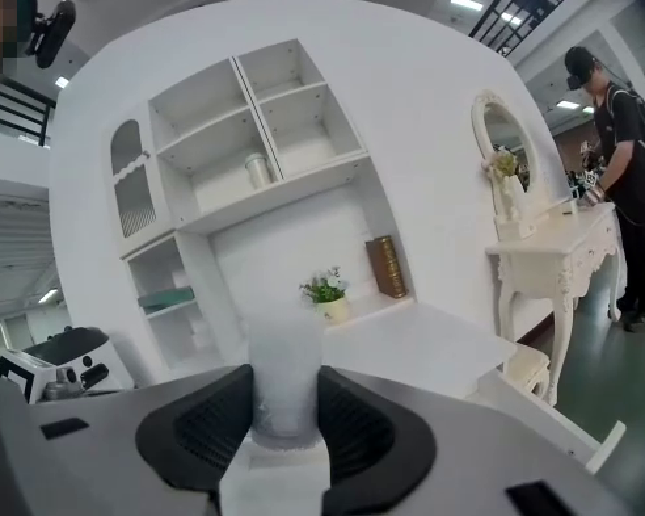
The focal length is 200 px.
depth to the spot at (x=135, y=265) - 56cm
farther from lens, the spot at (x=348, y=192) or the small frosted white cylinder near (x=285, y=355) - the spot at (x=348, y=192)
